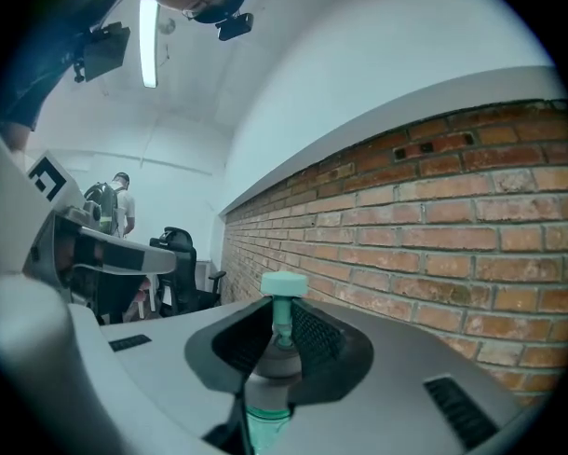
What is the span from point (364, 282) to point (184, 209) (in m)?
2.476

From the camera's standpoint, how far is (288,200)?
75.0 cm

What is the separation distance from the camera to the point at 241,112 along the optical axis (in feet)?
6.508

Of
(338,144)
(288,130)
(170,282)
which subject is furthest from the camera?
(170,282)

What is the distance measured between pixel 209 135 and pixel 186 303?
2742 mm

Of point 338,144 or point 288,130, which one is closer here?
point 338,144

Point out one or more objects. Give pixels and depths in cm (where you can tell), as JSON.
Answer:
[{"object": "teal nozzle", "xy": [284, 285], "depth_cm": 9.8}, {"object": "person", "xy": [129, 206]}]

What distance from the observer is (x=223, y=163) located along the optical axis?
237.2 centimetres

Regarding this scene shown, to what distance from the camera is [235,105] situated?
183.1cm

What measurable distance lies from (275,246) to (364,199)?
53.5 centimetres

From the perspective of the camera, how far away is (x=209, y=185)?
2.214m

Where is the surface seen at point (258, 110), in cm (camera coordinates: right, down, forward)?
(-25.0, -115.3, 114.7)

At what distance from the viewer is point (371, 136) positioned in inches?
13.30

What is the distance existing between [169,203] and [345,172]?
2437 millimetres

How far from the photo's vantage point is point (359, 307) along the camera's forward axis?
34.5 centimetres

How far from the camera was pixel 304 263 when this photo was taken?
57.5cm

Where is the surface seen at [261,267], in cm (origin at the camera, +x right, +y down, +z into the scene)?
(-15.1, 26.1, 89.9)

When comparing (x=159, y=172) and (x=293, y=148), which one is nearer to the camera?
(x=293, y=148)
